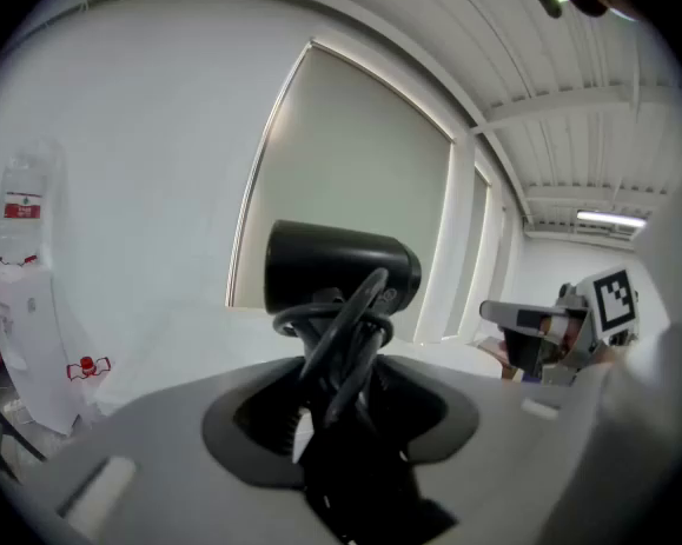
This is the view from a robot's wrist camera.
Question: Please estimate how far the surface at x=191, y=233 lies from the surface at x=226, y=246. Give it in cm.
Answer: 15.0 cm

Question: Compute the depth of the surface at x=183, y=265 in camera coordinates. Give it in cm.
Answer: 54.8 cm

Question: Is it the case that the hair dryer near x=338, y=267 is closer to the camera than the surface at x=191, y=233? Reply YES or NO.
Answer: YES

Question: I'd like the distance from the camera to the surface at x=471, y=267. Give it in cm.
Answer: 180.9 cm

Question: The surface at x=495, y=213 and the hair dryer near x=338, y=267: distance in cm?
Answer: 266.9 cm

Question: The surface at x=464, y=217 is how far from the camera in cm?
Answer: 136.5 cm

